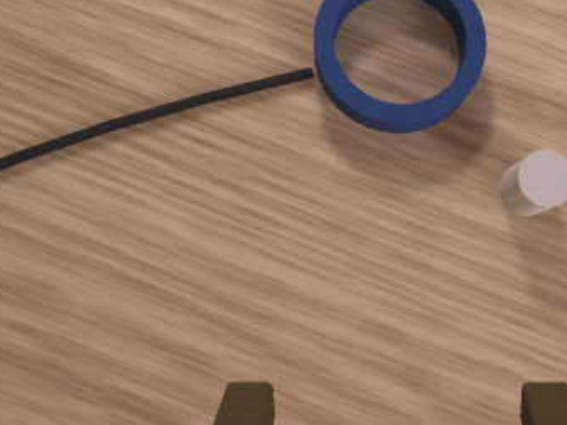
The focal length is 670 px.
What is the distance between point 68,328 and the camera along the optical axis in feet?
1.267

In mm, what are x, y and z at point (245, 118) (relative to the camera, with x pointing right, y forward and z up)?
(-21, 393, 55)

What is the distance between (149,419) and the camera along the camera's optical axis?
14.86 inches

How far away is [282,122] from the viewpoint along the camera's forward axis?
1.283 feet

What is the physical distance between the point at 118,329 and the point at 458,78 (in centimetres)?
23.1

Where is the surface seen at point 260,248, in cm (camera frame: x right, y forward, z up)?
(-1.2, 38.3, -2.0)

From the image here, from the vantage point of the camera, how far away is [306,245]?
1.253 feet

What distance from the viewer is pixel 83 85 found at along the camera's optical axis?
40.2 cm

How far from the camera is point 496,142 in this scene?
1.249 ft

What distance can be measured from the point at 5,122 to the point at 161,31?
0.100 m

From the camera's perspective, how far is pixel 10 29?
16.10 inches

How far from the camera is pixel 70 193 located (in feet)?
1.295
